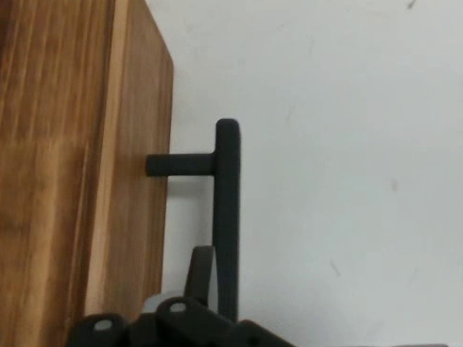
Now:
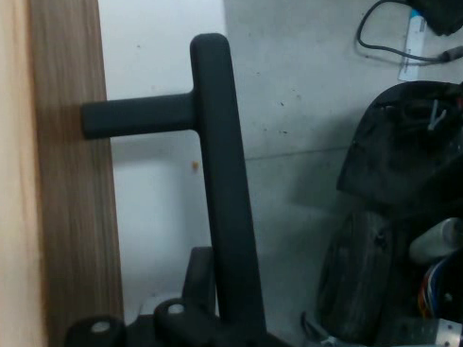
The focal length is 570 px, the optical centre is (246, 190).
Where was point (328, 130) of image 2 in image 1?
out of view
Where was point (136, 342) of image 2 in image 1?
on the gripper
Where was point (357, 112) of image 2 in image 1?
out of view
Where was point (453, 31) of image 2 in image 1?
out of view
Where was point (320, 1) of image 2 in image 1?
out of view
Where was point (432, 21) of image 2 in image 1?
out of view
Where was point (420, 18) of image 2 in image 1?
out of view
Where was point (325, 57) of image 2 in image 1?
out of view
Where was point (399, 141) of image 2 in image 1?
out of view
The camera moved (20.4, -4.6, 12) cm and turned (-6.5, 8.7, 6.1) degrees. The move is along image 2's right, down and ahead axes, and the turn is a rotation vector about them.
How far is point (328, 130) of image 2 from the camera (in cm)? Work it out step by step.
In image 1: out of view, so can't triangulate
Depth ≈ 74.8 cm
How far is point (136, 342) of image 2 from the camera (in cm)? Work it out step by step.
In image 1: it moves with the camera, so can't triangulate
Depth ≈ 13.4 cm
